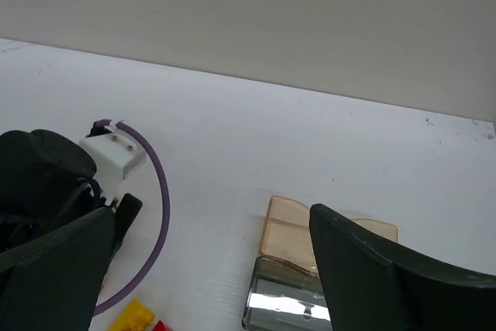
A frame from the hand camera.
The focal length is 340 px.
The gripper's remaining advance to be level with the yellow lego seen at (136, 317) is 3.9 centimeters.
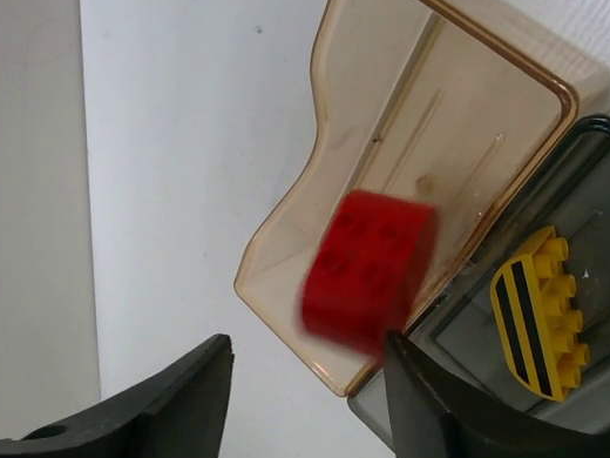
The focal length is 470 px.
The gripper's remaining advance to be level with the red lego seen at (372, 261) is 2.6 centimeters.
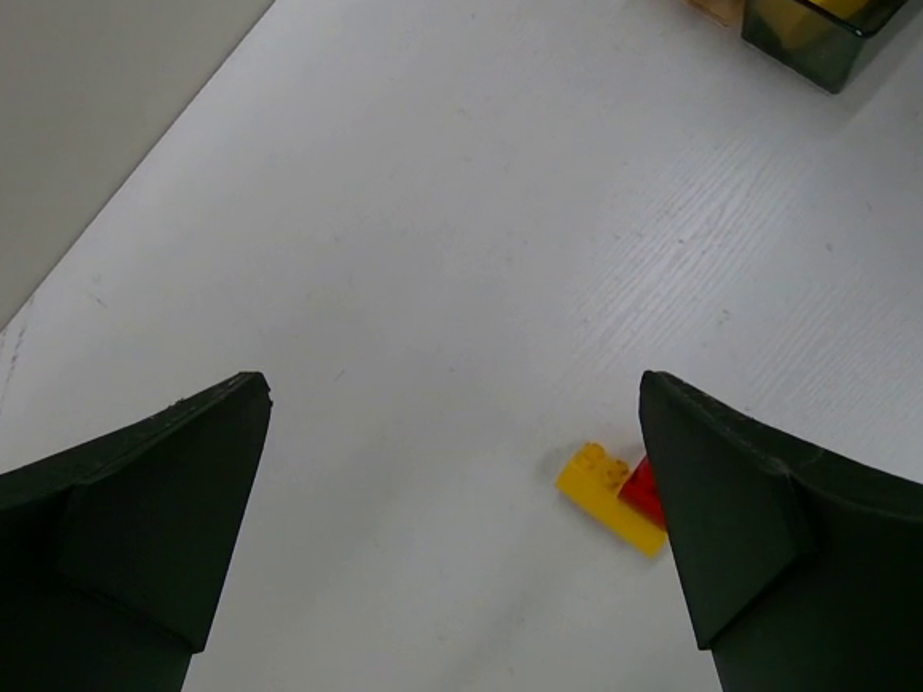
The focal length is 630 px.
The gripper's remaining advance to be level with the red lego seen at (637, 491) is 4.7 centimeters.
